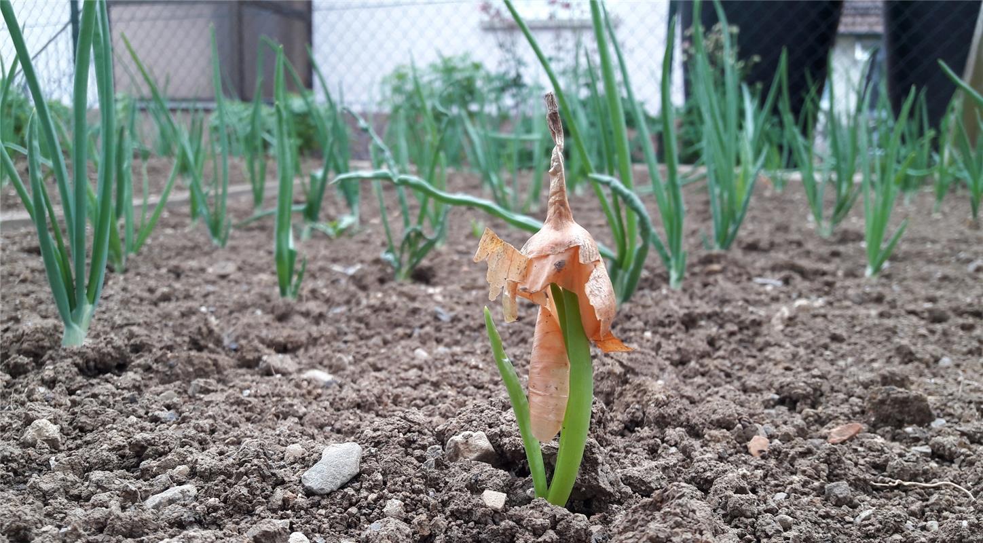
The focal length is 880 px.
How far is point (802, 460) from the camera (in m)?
0.313
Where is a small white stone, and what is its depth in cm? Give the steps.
Pixel: (333, 468)
Endpoints: (305, 489), (361, 446)
Span in the image = √((361 − 305)² + (489 − 446)²) = 71 px
Actual span ≈ 2.3 cm
Depth = focal length × actual span / span in the image = 880 × 2.3 / 71 = 28.5 cm
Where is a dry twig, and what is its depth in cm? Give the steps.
Pixel: (922, 485)
Endpoints: (871, 481), (972, 493)
Span in the image = √((972 − 871)² + (493 − 481)²) = 102 px
Actual span ≈ 3.5 cm
Depth = focal length × actual span / span in the image = 880 × 3.5 / 102 = 30.2 cm
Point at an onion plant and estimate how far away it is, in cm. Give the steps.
Pixel: (559, 326)
Endpoints: (550, 94), (557, 503)
Span in the image = √((557 − 550)² + (503 − 94)²) = 409 px
Actual span ≈ 11.0 cm
Depth = focal length × actual span / span in the image = 880 × 11.0 / 409 = 23.7 cm
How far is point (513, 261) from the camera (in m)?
0.227
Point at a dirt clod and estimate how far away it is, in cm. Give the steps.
Pixel: (899, 407)
Endpoints: (867, 403), (933, 412)
Span in the image = √((933 − 867)² + (412 − 403)²) = 67 px
Actual span ≈ 2.6 cm
Depth = focal length × actual span / span in the image = 880 × 2.6 / 67 = 34.1 cm
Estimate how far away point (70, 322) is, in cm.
37.5
